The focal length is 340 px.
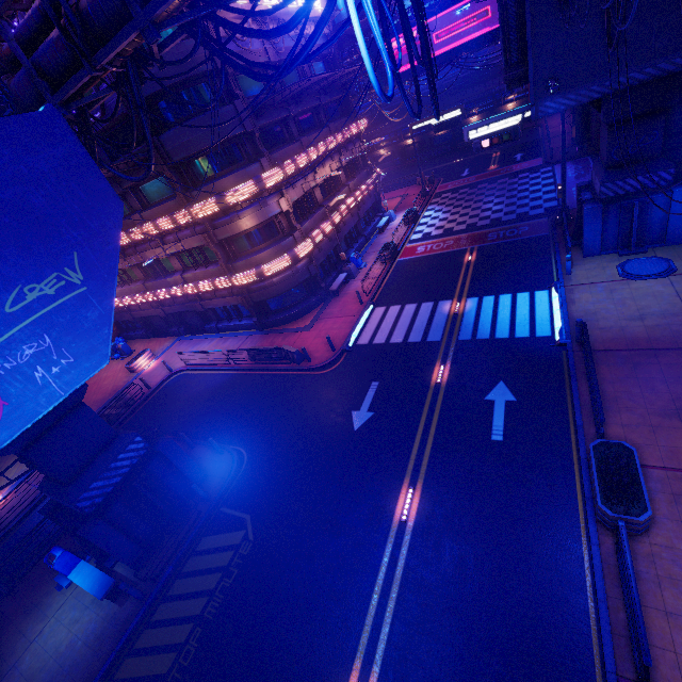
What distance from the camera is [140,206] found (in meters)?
22.6

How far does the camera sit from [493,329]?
1662 cm

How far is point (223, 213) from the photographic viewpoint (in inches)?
811

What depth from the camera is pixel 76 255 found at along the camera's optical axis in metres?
9.44

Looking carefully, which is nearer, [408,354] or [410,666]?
[410,666]

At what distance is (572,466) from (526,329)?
710cm

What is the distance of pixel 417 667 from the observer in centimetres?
810

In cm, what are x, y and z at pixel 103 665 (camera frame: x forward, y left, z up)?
(1052, 731, -1001)

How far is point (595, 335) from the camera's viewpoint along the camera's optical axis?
1388 cm

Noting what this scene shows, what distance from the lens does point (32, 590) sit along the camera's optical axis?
13.8 m

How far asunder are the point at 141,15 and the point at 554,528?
16.7 m

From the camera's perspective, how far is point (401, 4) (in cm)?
589

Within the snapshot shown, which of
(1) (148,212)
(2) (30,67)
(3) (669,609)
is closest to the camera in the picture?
(3) (669,609)

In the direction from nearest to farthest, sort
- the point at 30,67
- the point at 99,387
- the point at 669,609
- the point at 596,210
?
the point at 669,609 < the point at 30,67 < the point at 596,210 < the point at 99,387

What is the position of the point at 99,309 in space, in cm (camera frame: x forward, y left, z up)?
(988, 699, 91)

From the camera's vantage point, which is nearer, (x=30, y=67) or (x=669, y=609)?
(x=669, y=609)

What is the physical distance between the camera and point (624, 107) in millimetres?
14555

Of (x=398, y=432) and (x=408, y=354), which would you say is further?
(x=408, y=354)

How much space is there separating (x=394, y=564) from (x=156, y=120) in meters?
23.5

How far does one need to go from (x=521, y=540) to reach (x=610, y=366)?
7.39 meters

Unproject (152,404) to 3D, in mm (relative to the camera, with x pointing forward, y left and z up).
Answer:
(22953, 12660, -4268)

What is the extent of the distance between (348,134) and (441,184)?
15.9 metres

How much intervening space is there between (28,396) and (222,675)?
9046 mm
